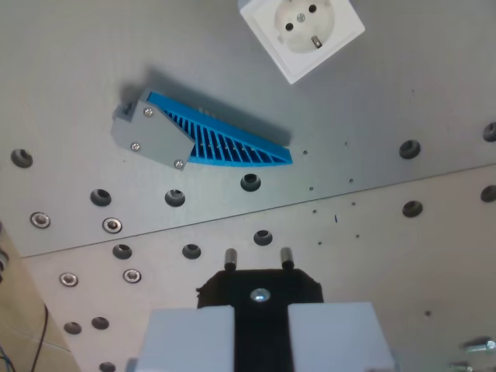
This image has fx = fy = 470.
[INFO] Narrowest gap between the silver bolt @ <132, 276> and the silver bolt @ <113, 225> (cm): 4.4 centimetres
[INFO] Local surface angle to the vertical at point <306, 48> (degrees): 19 degrees
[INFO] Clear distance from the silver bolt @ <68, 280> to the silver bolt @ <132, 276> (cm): 4.5 centimetres
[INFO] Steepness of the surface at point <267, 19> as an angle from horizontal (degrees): 2 degrees
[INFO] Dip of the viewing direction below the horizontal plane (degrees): 63 degrees
